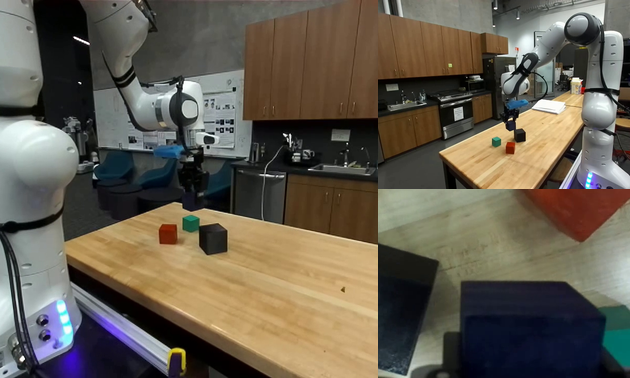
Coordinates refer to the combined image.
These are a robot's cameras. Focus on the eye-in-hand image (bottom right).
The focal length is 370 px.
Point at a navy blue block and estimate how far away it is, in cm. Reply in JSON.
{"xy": [531, 355], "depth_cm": 13.6}
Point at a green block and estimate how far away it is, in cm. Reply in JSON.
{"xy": [626, 347], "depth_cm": 25.3}
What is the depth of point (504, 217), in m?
0.271
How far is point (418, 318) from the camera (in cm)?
22.7
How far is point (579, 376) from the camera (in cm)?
13.7
